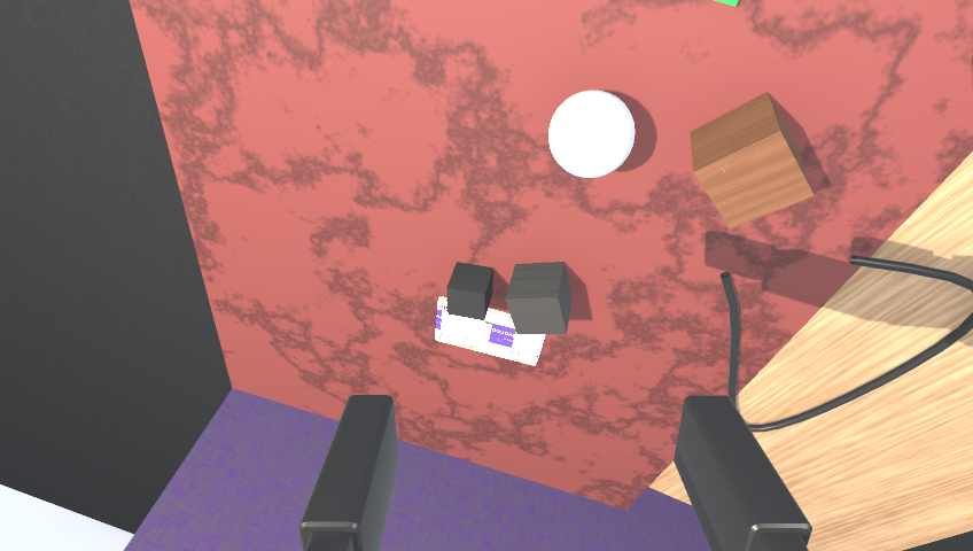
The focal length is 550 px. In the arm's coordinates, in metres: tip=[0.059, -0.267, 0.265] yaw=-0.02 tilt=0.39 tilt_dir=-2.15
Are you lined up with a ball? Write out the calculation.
Ball: pixel (591, 133)
Going straight down, the gripper lands at: (602, 63)
Offset right in the image ≈ -0.001 m
Offset up in the image ≈ -0.017 m
Image right, in the arm's axes = (cos(yaw), sin(yaw)) = (cos(-0.02), sin(-0.02)) = (1.000, -0.020)
Image up, in the arm's axes = (-sin(yaw), cos(yaw)) = (0.020, 1.000)
Move = offset right · image right + offset up · image up = -0.001 · (1.000, -0.020) + (-0.017) · (0.020, 1.000) = (-0.001, -0.017) m
Goal = tip + move = (0.059, -0.267) + (-0.001, -0.017) = (0.058, -0.284) m
Length of the move = √((-0.001)² + (-0.017)²) = 0.017 m
Lined up (within 0.02 m)? 0.017 < 0.02, so yes
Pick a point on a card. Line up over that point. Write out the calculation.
Card: pixel (487, 334)
Going straight down, the gripper lands at: (602, 63)
Offset right in the image ≈ -0.062 m
Offset up in the image ≈ -0.221 m
Image right, in the arm's axes = (cos(yaw), sin(yaw)) = (cos(-0.02), sin(-0.02)) = (1.000, -0.020)
Image up, in the arm's axes = (-sin(yaw), cos(yaw)) = (0.020, 1.000)
Move = offset right · image right + offset up · image up = -0.062 · (1.000, -0.020) + (-0.221) · (0.020, 1.000) = (-0.066, -0.220) m
Goal = tip + move = (0.059, -0.267) + (-0.066, -0.220) = (-0.007, -0.487) m
Length of the move = √((-0.066)² + (-0.220)²) = 0.230 m
Lined up to begin with (within 0.02 m)? 0.230 ≥ 0.02, so no
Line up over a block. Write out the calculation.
Block: pixel (749, 162)
Going straight down, the gripper lands at: (602, 63)
Offset right in the image ≈ 0.071 m
Offset up in the image ≈ -0.024 m
Image right, in the arm's axes = (cos(yaw), sin(yaw)) = (cos(-0.02), sin(-0.02)) = (1.000, -0.020)
Image up, in the arm's axes = (-sin(yaw), cos(yaw)) = (0.020, 1.000)
Move = offset right · image right + offset up · image up = 0.071 · (1.000, -0.020) + (-0.024) · (0.020, 1.000) = (0.071, -0.025) m
Goal = tip + move = (0.059, -0.267) + (0.071, -0.025) = (0.130, -0.292) m
Length of the move = √(0.071² + (-0.025)²) = 0.075 m
Lined up to begin with (within 0.02 m)? 0.075 ≥ 0.02, so no
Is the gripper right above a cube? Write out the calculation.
Cube: pixel (539, 299)
Going straight down, the gripper lands at: (602, 63)
Offset right in the image ≈ -0.018 m
Offset up in the image ≈ -0.137 m
Image right, in the arm's axes = (cos(yaw), sin(yaw)) = (cos(-0.02), sin(-0.02)) = (1.000, -0.020)
Image up, in the arm's axes = (-sin(yaw), cos(yaw)) = (0.020, 1.000)
Move = offset right · image right + offset up · image up = -0.018 · (1.000, -0.020) + (-0.137) · (0.020, 1.000) = (-0.021, -0.137) m
Goal = tip + move = (0.059, -0.267) + (-0.021, -0.137) = (0.038, -0.404) m
Length of the move = √((-0.021)² + (-0.137)²) = 0.139 m
Lined up (within 0.02 m)? 0.139 ≥ 0.02, so no
